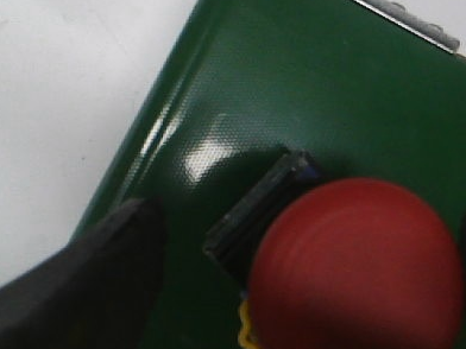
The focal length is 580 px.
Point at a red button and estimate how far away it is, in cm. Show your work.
Location: (356, 280)
Endpoints: (249, 293), (463, 293)
Apparent size = 463 - 249 = 214 px
Real size: about 4.1 cm
Distance from the camera = focal length * real size / apparent size = 580 * 4.1 / 214 = 11.1 cm
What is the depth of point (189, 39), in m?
0.17
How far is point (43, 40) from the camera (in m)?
0.22
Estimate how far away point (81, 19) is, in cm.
22.5
